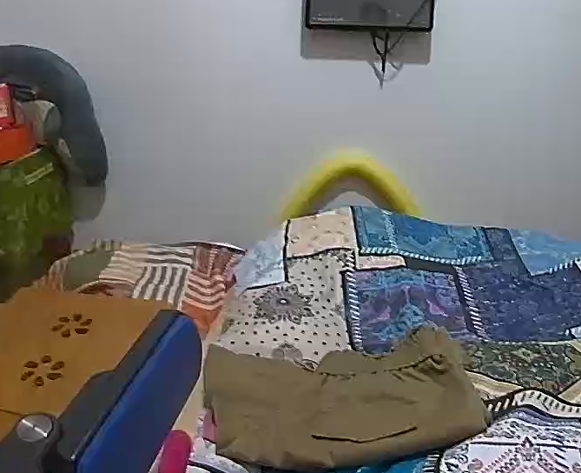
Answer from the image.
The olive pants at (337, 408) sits 0.58 m from the camera.
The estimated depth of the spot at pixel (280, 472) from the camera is 0.55 m.
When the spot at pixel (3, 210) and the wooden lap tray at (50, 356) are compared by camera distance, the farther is the spot at pixel (3, 210).
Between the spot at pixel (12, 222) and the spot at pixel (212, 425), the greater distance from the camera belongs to the spot at pixel (12, 222).
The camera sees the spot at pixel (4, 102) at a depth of 1.35 m.
